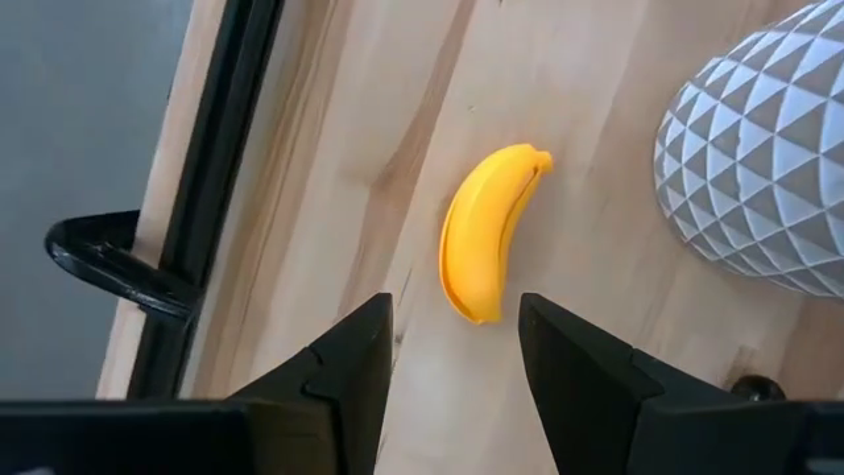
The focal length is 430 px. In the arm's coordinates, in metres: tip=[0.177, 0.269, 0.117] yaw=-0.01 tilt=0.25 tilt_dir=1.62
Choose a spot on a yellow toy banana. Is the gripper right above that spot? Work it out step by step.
Yellow toy banana: at (487, 236)
Where the gripper would land: (449, 258)
Gap right in the image ≈ 0.019 m
Gap up in the image ≈ 0.011 m
Image right, in the arm's axes = (cos(yaw), sin(yaw)) = (cos(-0.01), sin(-0.01)) = (1.000, -0.010)
Image up, in the arm's axes = (-sin(yaw), cos(yaw)) = (0.010, 1.000)
Move = gap right * image right + gap up * image up = 0.019 * (1.000, -0.010) + 0.011 * (0.010, 1.000) = (0.019, 0.011) m
New position = tip + move = (0.177, 0.269) + (0.019, 0.011) = (0.196, 0.280) m
Length of the move = sqrt(0.019^2 + 0.011^2) = 0.022 m
Lined up (within 0.02 m)? 0.022 >= 0.02, so no
